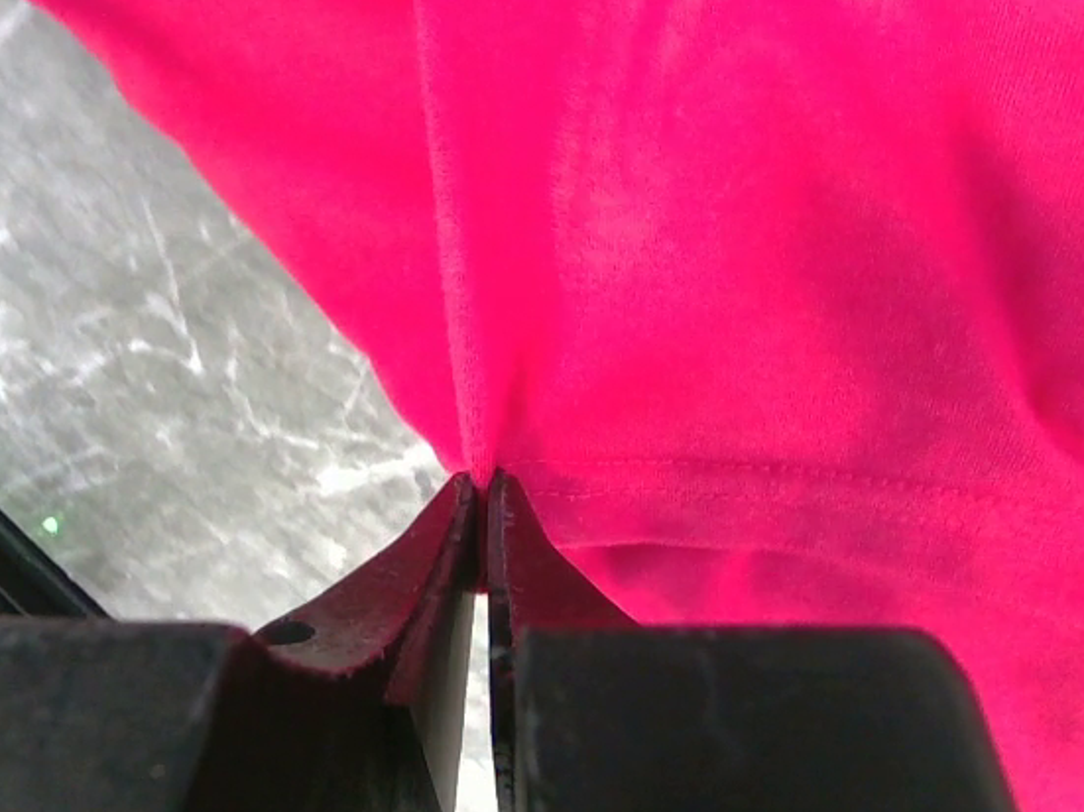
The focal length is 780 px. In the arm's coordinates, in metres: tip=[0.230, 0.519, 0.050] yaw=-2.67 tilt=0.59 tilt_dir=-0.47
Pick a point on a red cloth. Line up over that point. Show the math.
Red cloth: pixel (717, 231)
Spot straight below the gripper: (514, 455)
Gap right in the picture ≈ 0.035 m
Gap up in the picture ≈ 0.048 m
Picture right, in the arm's axes = (cos(yaw), sin(yaw)) = (cos(-2.67), sin(-2.67)) = (-0.891, -0.454)
Picture up, in the arm's axes = (-sin(yaw), cos(yaw)) = (0.454, -0.891)
Move = gap right × picture right + gap up × picture up = 0.035 × (-0.891, -0.454) + 0.048 × (0.454, -0.891) = (-0.009, -0.059) m
New position = tip + move = (0.230, 0.519) + (-0.009, -0.059) = (0.221, 0.460) m
Length of the move = √((-0.009)² + (-0.059)²) = 0.060 m
Lined up before moving (within 0.02 m)? 0.060 ≥ 0.02, so no
